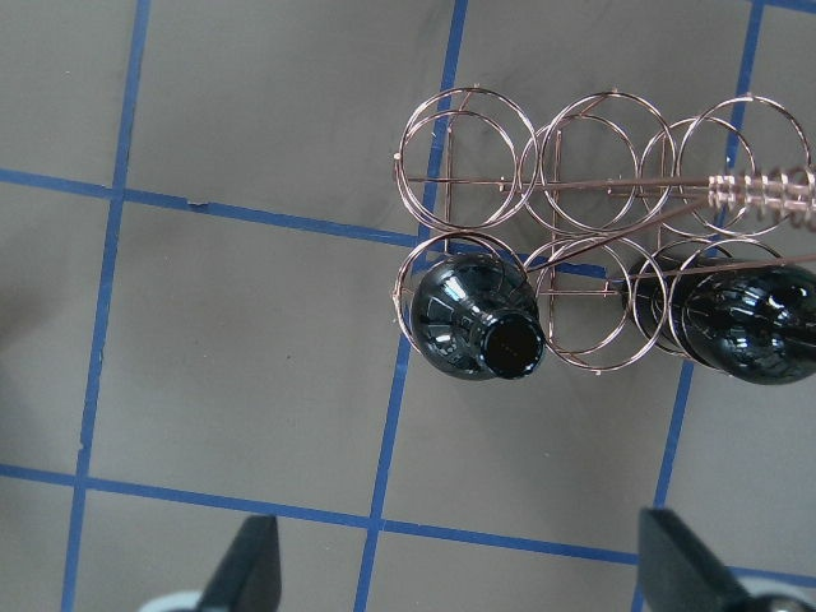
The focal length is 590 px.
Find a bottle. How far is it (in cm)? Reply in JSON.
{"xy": [494, 343], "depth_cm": 22.8}
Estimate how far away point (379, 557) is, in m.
0.496
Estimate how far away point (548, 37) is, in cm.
46.4
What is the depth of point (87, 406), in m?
0.476
